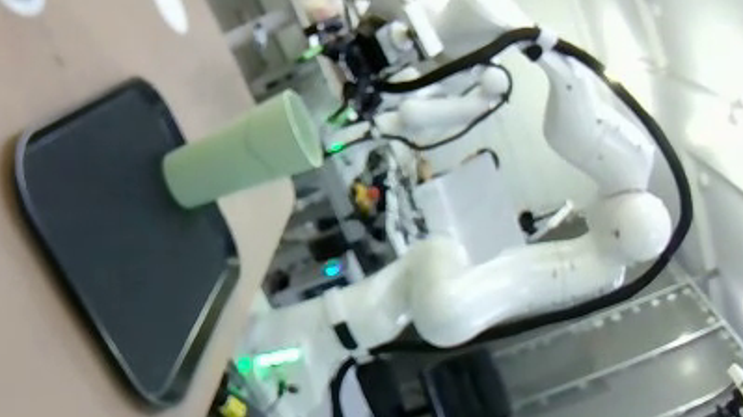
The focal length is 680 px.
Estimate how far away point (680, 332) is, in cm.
345.3
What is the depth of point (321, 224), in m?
2.846
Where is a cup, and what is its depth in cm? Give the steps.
Location: (270, 142)
Endpoints: (172, 194), (314, 124)
Span in pixels = √((314 − 172)² + (194 − 124)²) = 158 px
Real span ≈ 17.2 cm
Distance from the camera = focal length × real span ÷ span in pixels = 680 × 17.2 ÷ 158 = 74.0 cm
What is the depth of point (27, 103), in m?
0.536
